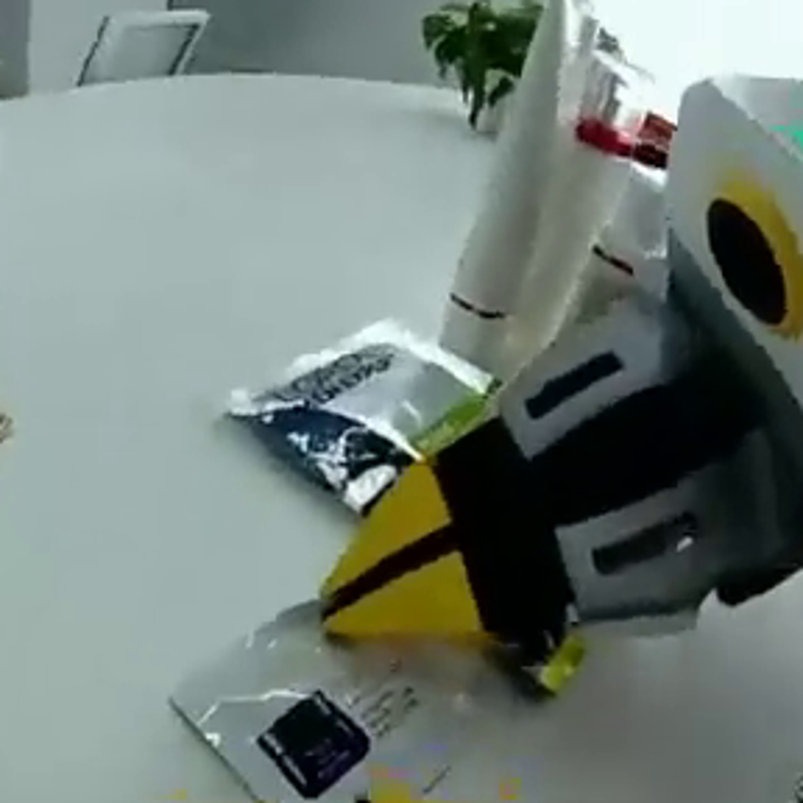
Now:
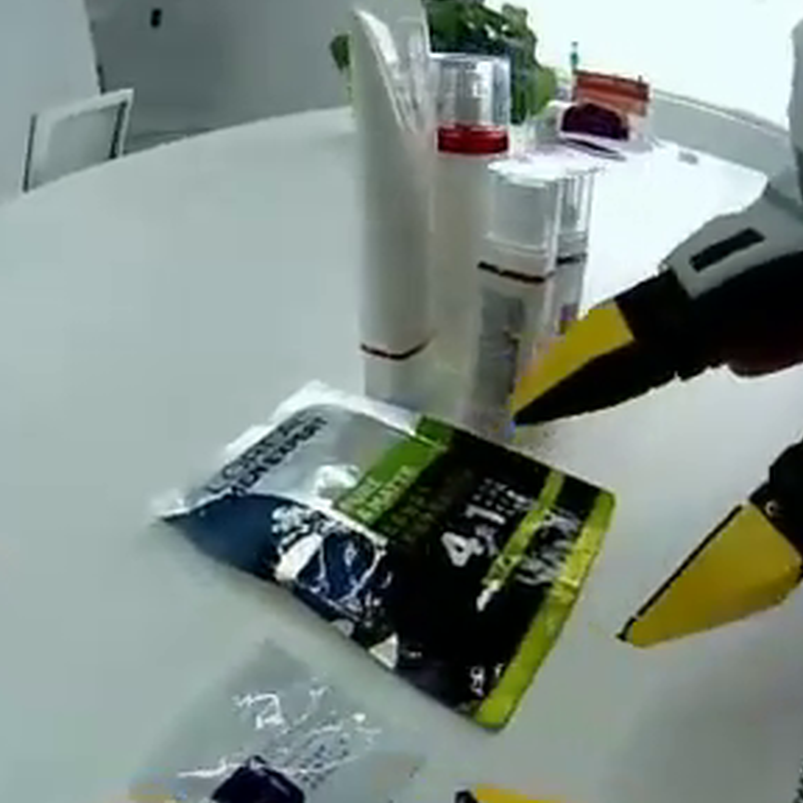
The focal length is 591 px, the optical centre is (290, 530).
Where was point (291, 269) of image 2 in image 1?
[362, 212]
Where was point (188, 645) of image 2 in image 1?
[245, 553]
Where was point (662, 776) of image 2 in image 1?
[690, 771]
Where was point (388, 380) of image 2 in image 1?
[470, 336]
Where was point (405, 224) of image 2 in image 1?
[536, 191]
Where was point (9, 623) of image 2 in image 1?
[35, 494]
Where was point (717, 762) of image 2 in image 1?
[734, 769]
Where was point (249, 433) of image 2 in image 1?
[318, 354]
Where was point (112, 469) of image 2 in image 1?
[169, 357]
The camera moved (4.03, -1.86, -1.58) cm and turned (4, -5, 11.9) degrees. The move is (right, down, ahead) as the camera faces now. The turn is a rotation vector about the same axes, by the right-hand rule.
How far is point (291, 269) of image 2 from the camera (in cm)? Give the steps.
Match in image 1: (362, 212)
Lens distortion: too large to triangulate
Depth by eye ≈ 41.7 cm
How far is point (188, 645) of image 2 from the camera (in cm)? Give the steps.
Match in image 1: (245, 553)
Lens distortion: small
With the camera's turn undone = (245, 553) rotated by (-4, 5, -11.9) degrees = (306, 598)
Disparity in x = 306 - 188 = 118 px
Pixels from centre = 306 - 290 = 16 px
Depth = (focal length × move right - pixels from centre × move ahead) / disparity = (591 × 4.03 - 16 × (-1.58)) / 118 = (2381.73 - (-25.28)) / 118 = 2407.01 / 118 = 20.4 cm
